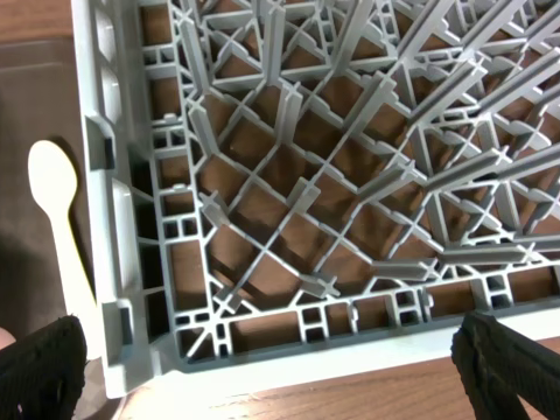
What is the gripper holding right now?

Nothing

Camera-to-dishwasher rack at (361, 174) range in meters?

From where the picture was taken, the dishwasher rack at (361, 174) is about 0.297 m away.

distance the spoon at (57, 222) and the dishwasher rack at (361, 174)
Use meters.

A string stretched from the spoon at (57, 222) to the dishwasher rack at (361, 174) would measure 0.228 m.

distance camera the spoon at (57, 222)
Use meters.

The range from the camera to the spoon at (57, 222) is 0.265 m.

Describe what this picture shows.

A grey plastic dish rack with upright prongs sits on a wooden surface, with a white spoon on a dark surface to its left and black gripper tips at the lower corners.

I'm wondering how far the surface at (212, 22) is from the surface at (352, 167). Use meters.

The surface at (212, 22) lies at a distance from the surface at (352, 167) of about 0.158 m.

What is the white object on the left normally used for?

Eating or stirring food

